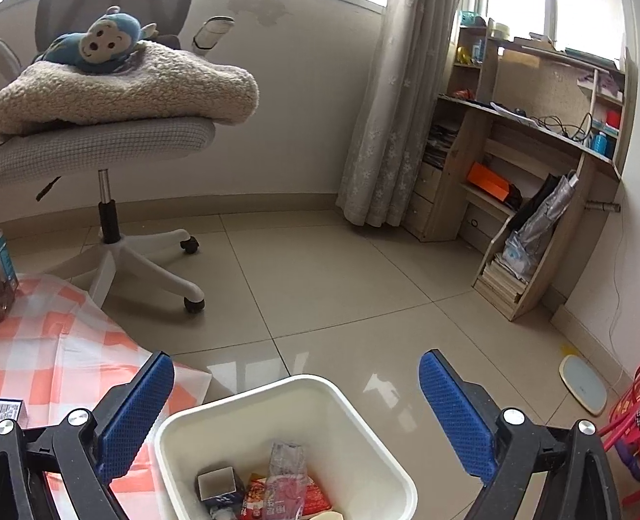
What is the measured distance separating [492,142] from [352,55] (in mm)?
787

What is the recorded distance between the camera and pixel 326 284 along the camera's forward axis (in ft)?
3.26

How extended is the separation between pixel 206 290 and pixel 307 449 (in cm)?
59.2

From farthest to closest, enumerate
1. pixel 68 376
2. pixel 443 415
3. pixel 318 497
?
pixel 318 497, pixel 68 376, pixel 443 415

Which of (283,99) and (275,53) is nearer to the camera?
(275,53)

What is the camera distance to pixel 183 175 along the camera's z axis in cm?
114.0

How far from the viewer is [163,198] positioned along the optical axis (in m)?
1.14

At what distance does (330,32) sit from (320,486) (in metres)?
1.53

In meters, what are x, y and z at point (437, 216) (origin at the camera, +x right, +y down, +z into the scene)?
(0.577, -0.213, 1.396)

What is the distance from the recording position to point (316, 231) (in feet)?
4.30

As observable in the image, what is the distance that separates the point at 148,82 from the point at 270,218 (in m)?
0.97

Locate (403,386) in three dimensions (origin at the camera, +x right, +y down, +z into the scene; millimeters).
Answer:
(212, 313, 687)

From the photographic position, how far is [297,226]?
4.295 ft

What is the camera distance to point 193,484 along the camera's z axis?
31.7 centimetres

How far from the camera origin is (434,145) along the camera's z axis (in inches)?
49.63

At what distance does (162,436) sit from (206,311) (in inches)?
21.93

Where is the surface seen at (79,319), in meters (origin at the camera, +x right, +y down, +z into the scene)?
(-0.362, 0.088, 0.344)

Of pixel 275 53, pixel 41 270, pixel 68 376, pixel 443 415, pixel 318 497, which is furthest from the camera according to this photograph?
pixel 275 53

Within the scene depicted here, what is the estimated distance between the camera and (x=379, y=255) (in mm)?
1234

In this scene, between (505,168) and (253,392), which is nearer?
(253,392)

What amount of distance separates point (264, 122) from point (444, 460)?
1.32 meters

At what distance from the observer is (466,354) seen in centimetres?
81.6

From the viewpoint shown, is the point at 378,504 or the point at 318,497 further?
the point at 318,497
